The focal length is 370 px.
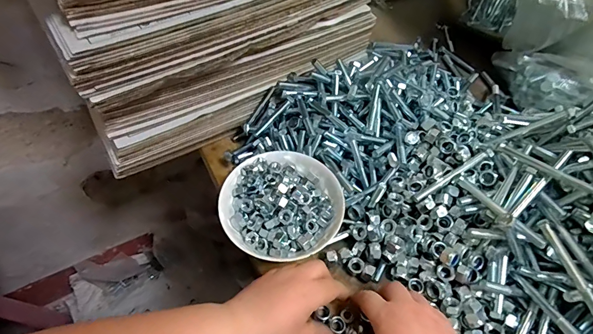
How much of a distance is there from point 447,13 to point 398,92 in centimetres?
28.1

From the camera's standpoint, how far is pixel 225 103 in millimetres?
484

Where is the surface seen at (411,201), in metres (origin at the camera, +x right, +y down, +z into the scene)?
(0.130, 0.039, 0.419)

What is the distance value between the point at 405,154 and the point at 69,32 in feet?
1.234

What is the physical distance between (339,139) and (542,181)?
8.63 inches

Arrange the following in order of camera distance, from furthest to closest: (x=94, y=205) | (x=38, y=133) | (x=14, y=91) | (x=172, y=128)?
(x=94, y=205) > (x=38, y=133) > (x=14, y=91) > (x=172, y=128)

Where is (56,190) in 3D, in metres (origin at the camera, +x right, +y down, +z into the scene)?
(-0.493, 0.049, 0.758)

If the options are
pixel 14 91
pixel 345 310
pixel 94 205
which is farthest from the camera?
pixel 94 205

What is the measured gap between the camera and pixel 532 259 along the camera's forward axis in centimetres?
39.5

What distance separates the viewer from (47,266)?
91.9cm

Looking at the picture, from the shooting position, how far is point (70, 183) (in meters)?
0.769

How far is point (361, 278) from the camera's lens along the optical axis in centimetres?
40.1

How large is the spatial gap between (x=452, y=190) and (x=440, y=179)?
0.058 feet

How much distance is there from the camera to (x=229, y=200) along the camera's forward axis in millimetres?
411

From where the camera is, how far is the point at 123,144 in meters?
0.435

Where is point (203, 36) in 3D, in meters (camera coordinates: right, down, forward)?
(-0.101, -0.140, 0.398)

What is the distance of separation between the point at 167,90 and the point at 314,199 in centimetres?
21.5

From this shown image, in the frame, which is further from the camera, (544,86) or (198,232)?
(198,232)

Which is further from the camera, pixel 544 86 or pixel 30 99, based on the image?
pixel 30 99

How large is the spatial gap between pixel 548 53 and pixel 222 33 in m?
0.486

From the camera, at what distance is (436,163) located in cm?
42.5

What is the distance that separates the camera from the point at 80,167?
0.749m

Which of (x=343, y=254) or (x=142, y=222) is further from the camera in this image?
(x=142, y=222)
